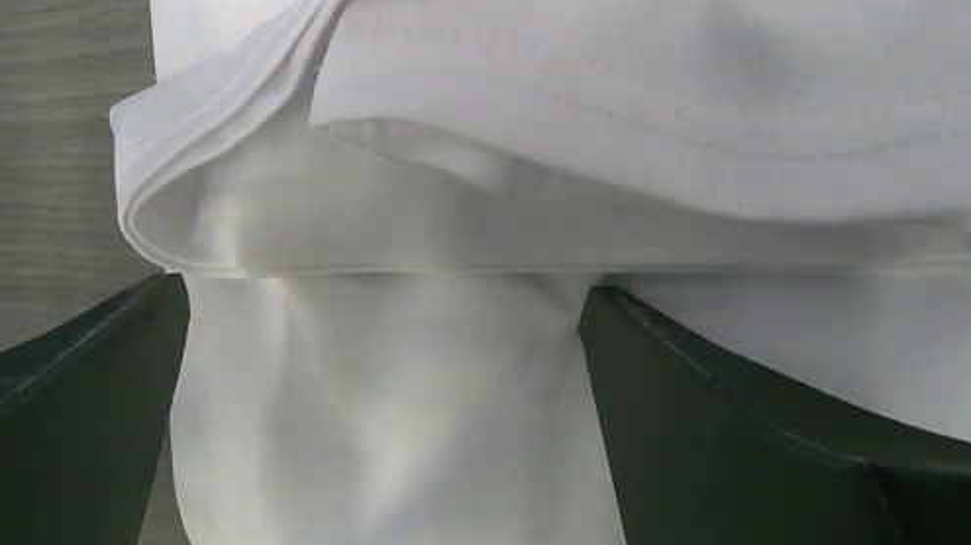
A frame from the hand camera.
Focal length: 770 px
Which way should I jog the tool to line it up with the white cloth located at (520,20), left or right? right
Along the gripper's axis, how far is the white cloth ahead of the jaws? around 2.9 cm
